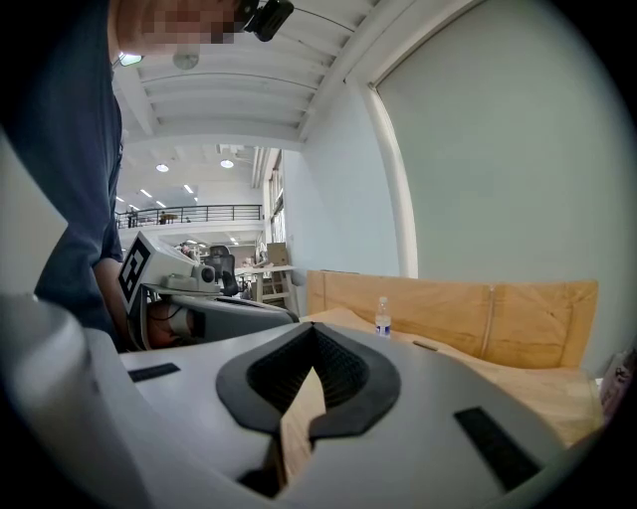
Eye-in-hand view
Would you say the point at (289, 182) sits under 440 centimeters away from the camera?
yes
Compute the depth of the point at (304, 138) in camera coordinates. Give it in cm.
177.0 centimeters
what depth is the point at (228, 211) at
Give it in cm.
614.0 centimeters
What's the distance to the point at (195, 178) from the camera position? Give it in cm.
522.3 centimeters
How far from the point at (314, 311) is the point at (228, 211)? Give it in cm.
654.9 centimeters
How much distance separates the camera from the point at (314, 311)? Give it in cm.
167.2 centimeters
